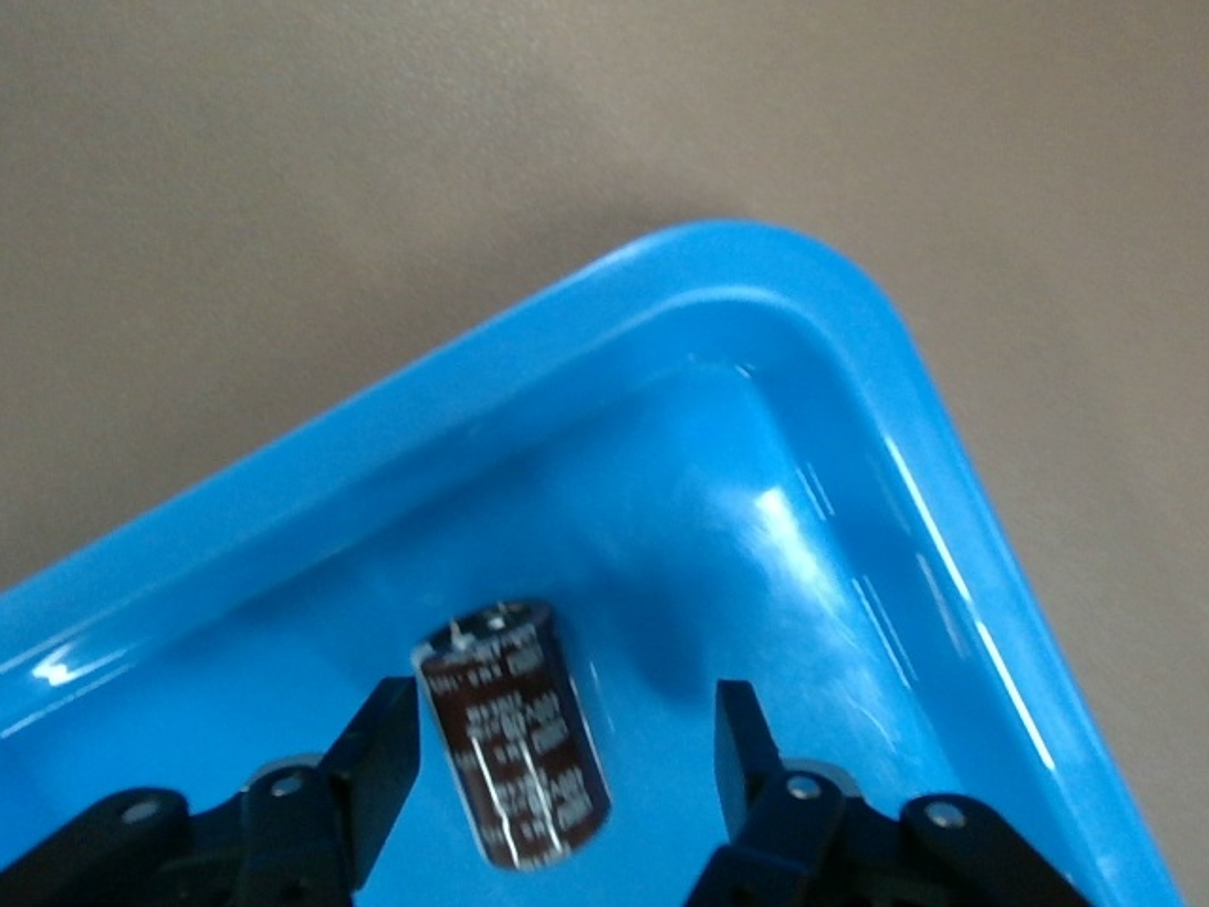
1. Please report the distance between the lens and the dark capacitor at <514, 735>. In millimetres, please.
around 137 millimetres
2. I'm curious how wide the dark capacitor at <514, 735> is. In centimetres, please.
around 2.6 centimetres
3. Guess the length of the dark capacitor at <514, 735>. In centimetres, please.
around 5.0 centimetres
